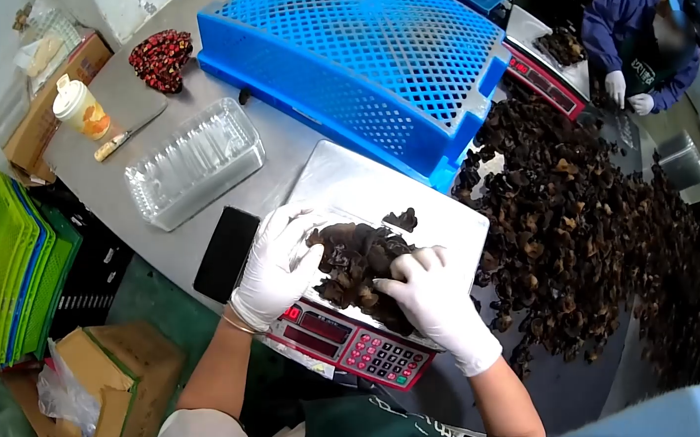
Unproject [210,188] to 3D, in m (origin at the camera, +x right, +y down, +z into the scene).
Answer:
(-0.228, -0.052, 0.460)

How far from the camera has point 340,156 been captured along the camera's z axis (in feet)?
1.430

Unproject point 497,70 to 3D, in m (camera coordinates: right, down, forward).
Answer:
(0.283, -0.288, 0.481)

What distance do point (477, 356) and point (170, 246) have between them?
0.518m

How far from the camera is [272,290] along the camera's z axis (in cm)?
28.8

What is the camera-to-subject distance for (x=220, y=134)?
0.470m

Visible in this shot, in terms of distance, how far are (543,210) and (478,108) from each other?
24.0cm

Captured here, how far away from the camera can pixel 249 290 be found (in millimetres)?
288

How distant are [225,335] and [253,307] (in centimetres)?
5.1

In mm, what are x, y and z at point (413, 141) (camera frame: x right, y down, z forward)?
(101, -123, 465)

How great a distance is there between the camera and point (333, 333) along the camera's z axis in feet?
1.377

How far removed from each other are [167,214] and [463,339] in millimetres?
459

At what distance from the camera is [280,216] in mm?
317

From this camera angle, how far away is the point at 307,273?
31.0 centimetres

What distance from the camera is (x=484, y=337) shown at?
0.301 metres

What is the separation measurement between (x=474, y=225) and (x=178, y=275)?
0.498 meters

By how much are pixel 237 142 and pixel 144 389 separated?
2.913ft

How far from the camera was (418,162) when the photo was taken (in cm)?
50.9
